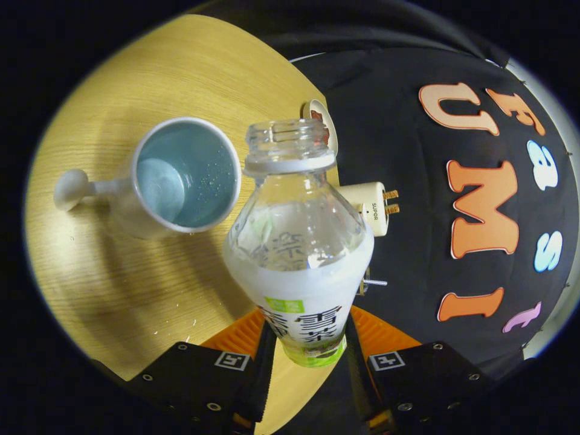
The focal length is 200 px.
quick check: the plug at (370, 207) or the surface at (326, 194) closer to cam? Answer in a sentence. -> The plug at (370, 207) and the surface at (326, 194) differ in depth, and the closer of them is the surface at (326, 194).
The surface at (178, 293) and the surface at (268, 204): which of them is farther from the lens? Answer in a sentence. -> Of the surface at (178, 293) and the surface at (268, 204), the more remote from the camera is the surface at (178, 293).
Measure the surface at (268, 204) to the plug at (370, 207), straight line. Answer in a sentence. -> In the real scene, the surface at (268, 204) and the plug at (370, 207) are separated by 33 cm, point to point.
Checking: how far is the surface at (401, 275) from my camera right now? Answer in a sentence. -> The depth at the surface at (401, 275) is 56 cm.
